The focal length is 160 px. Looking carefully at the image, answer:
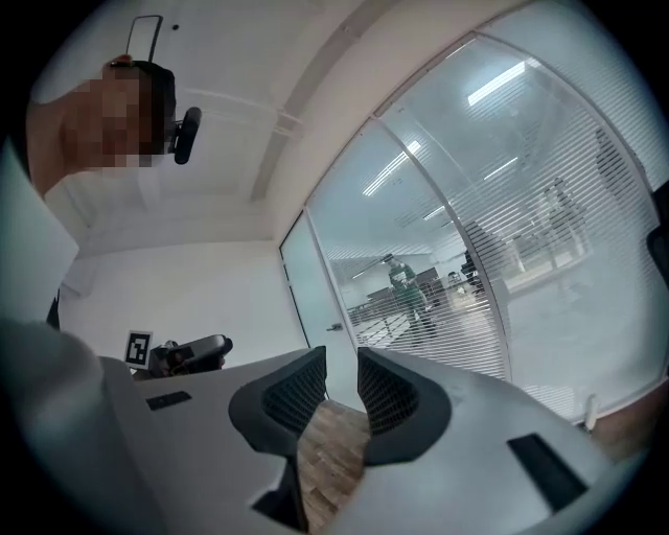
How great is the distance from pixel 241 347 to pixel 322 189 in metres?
1.843

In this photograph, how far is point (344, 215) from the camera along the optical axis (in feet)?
3.628

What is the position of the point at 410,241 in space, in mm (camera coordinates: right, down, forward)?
(378, -140, 775)

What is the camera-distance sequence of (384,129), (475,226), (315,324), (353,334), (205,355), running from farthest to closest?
(315,324) → (353,334) → (384,129) → (475,226) → (205,355)

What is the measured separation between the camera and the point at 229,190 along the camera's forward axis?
193.1 cm

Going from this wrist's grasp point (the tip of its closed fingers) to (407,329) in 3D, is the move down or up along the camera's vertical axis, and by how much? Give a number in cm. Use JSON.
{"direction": "down", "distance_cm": 29.5}

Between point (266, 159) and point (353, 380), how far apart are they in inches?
108.40

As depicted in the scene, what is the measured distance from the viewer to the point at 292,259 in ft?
5.959

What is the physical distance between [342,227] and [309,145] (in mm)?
962

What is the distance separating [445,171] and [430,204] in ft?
0.566

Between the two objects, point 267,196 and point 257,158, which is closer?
point 257,158

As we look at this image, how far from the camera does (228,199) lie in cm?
205.3

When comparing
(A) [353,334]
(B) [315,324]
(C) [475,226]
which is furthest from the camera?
(B) [315,324]

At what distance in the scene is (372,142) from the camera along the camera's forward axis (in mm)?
837

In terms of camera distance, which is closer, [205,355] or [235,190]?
[205,355]

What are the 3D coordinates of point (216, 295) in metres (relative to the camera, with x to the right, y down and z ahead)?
(-1.415, 0.310, 1.575)

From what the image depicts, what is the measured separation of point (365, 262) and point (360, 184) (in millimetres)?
524

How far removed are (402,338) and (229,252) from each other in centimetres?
210.9

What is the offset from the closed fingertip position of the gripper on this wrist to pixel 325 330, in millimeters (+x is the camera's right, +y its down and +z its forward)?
(-109, 542, 1347)

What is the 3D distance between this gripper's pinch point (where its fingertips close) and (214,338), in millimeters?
211

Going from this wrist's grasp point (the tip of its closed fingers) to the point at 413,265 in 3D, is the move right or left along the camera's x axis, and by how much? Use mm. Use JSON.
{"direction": "right", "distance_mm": 401}

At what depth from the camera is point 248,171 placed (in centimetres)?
176.2

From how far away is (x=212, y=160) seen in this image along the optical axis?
1.417m

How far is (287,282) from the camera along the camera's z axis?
6.475ft

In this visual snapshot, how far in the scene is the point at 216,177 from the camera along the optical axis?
1648 mm

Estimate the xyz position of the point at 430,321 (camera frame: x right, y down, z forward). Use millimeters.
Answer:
(474, 270, 722)
